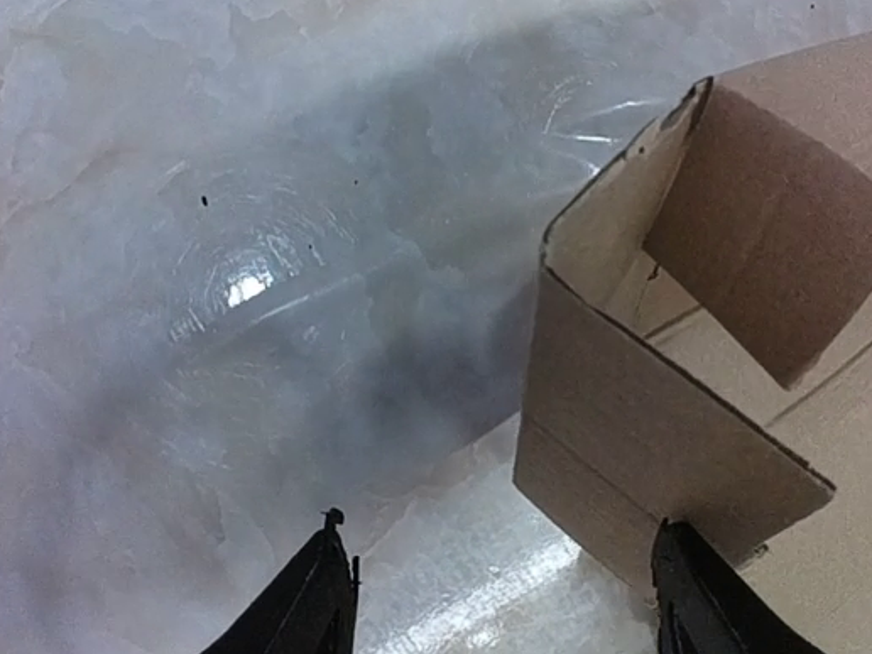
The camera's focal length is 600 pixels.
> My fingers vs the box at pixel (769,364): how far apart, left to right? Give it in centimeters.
5.1 centimeters to the right
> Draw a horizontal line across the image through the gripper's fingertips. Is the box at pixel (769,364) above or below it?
above
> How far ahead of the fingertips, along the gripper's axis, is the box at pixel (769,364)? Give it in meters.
approximately 0.023 meters
